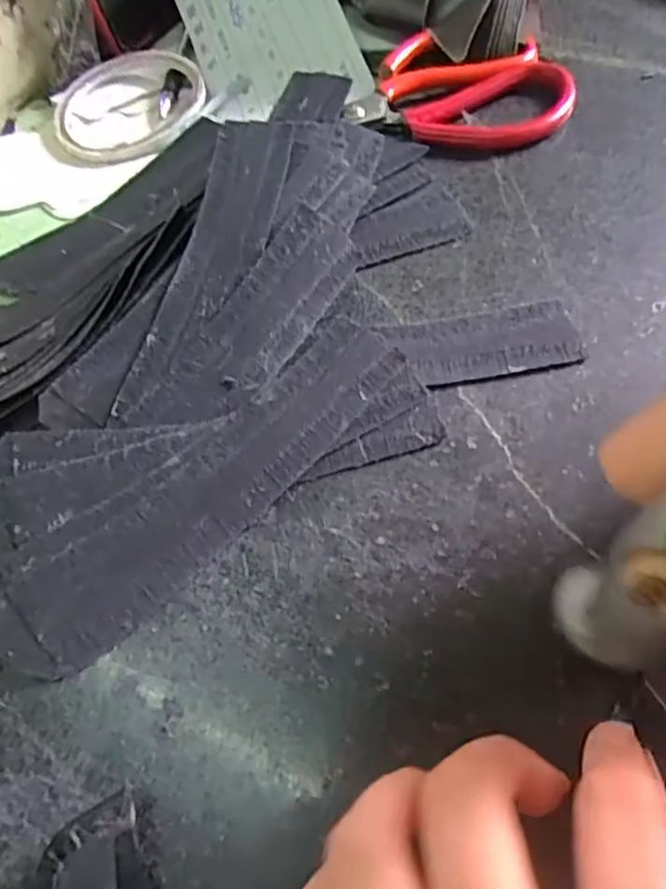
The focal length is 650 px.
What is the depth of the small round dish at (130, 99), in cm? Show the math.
Edge pixels: (55, 131), (205, 84)
Physical size ≈ 9.3 cm
Size in pixels = √((205 - 55)² + (131 - 84)²) = 157 px
Depth = focal length · physical size / size in pixels = 650 · 9.3 / 157 = 38.5 cm
